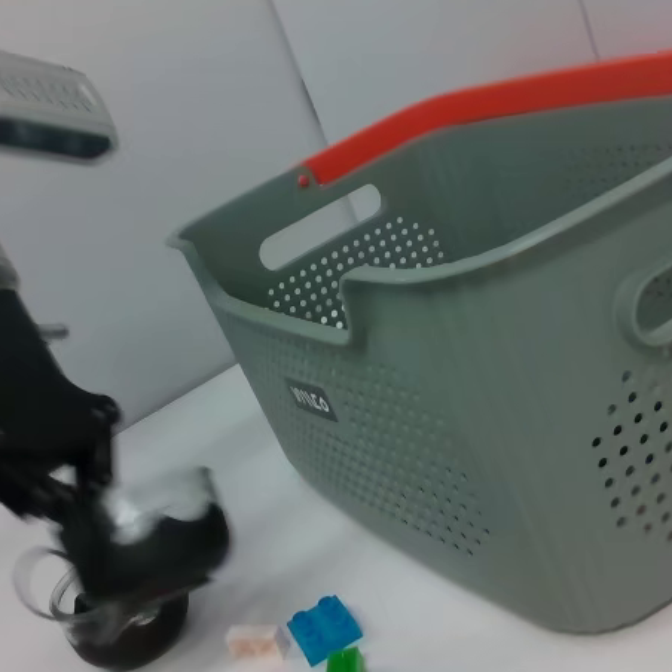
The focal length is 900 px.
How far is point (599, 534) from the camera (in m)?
0.381
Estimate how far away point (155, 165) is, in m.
0.883
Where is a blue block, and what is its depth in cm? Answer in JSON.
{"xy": [324, 628], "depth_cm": 48.3}
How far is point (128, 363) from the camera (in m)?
0.911
